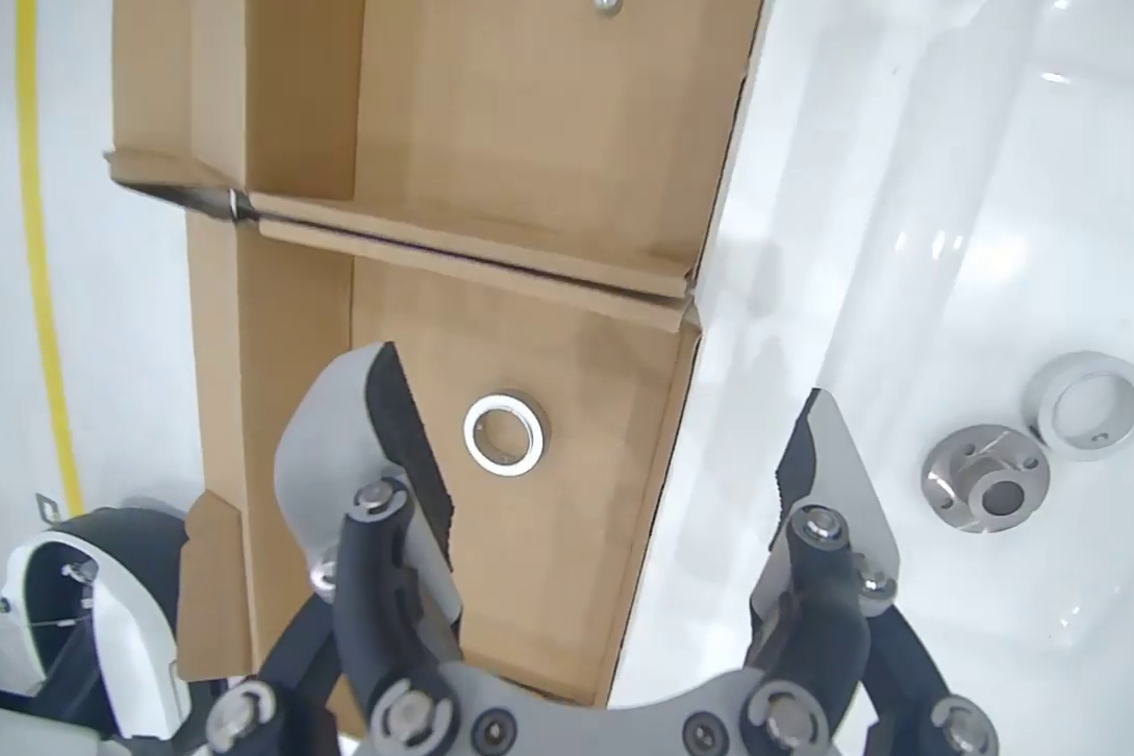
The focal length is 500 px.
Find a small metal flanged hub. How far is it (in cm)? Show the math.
Location: (987, 477)
Endpoints: (985, 424), (985, 531)
Apparent size = 531 - 424 = 107 px
Real size ≈ 5.1 cm
Depth = focal length · real size / apparent size = 500 · 5.1 / 107 = 23.8 cm
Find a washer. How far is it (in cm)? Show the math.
Location: (515, 404)
Endpoints: (463, 434), (546, 434)
Apparent size = 546 - 463 = 83 px
Real size ≈ 5.0 cm
Depth = focal length · real size / apparent size = 500 · 5.0 / 83 = 30.1 cm
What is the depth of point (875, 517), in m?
0.092
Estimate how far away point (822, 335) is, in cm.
24.6
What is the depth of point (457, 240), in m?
0.207
